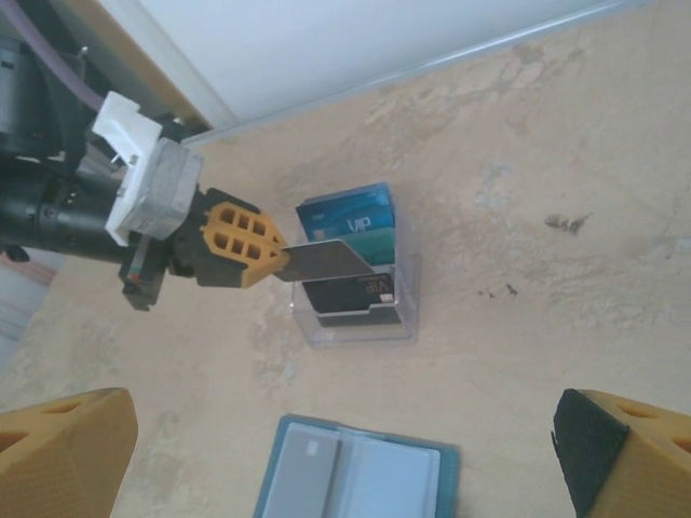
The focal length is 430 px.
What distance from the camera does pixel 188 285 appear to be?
1.804ft

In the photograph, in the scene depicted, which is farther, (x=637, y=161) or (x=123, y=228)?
(x=637, y=161)

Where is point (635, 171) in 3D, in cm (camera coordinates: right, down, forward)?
(24.6, -7.2, 35.4)

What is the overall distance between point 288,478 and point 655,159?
1.322 ft

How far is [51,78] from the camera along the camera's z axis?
0.240m

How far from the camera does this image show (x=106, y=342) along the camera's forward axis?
568mm

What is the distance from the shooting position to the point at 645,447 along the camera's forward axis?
0.068m

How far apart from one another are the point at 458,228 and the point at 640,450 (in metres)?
0.348

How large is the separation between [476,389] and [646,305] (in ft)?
0.436

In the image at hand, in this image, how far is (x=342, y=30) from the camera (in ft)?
2.070

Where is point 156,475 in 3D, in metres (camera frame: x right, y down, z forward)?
(-0.184, 0.216, 0.416)

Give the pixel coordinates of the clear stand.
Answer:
(357,328)

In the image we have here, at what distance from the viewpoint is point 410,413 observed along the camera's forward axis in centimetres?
33.5

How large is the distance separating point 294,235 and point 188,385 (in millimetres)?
204

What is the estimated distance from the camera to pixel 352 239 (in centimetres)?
38.1

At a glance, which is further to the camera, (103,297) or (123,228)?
(103,297)

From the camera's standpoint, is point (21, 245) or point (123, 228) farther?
point (21, 245)

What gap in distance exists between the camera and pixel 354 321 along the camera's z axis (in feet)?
1.252
